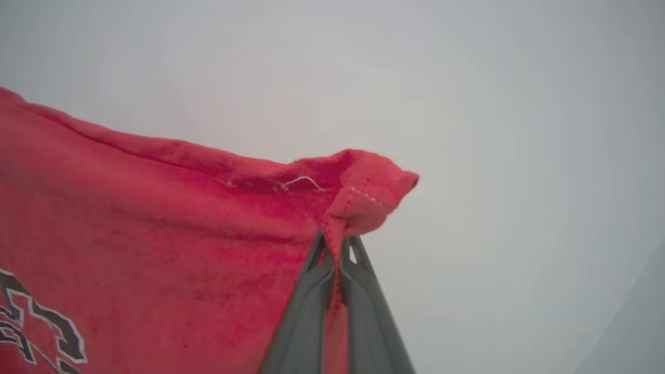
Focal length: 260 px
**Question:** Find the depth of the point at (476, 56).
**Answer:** 30.1 cm.

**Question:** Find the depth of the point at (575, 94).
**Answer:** 29.8 cm.

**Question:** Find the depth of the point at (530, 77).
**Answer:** 30.1 cm.

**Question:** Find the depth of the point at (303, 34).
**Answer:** 30.6 cm.

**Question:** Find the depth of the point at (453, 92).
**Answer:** 31.2 cm.

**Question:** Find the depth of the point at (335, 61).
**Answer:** 31.2 cm.

